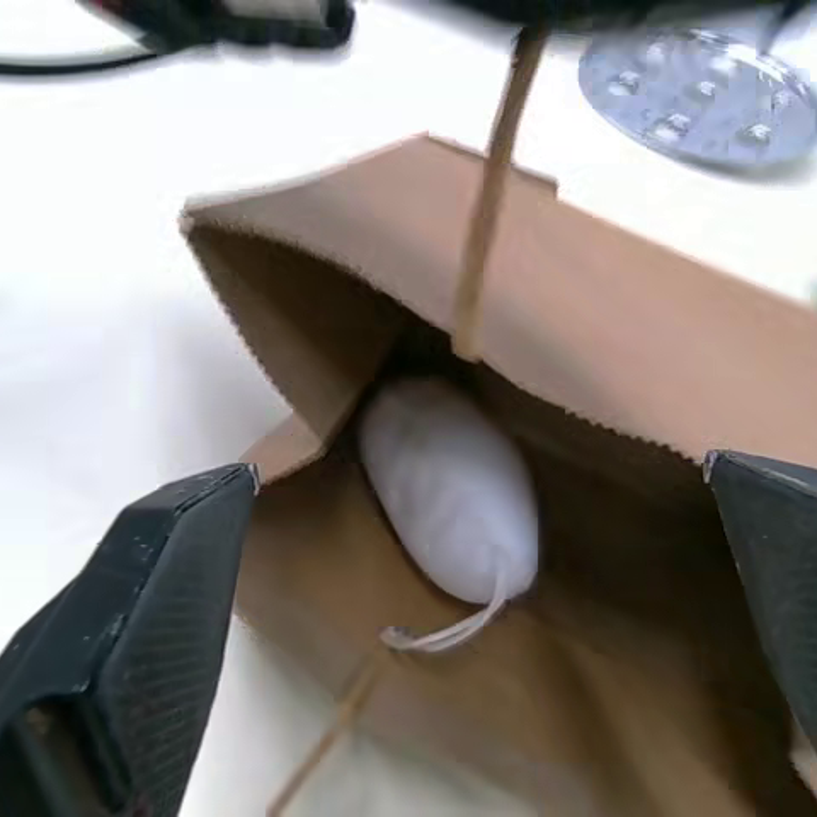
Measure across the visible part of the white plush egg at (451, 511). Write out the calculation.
Real size ≈ 4.5 cm
Edge pixels: (388, 519), (535, 501)
Size in the image = √((535 − 388)² + (519 − 501)²) = 148 px
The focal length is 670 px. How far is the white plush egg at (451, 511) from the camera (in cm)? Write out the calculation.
Distance from the camera = focal length × real size / size in the image = 670 × 4.5 / 148 = 20.4 cm
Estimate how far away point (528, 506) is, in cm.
20.0
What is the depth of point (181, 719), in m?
0.070
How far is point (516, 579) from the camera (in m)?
0.189
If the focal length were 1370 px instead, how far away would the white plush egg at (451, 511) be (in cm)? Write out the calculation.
Distance from the camera = focal length × real size / size in the image = 1370 × 4.5 / 148 = 41.7 cm
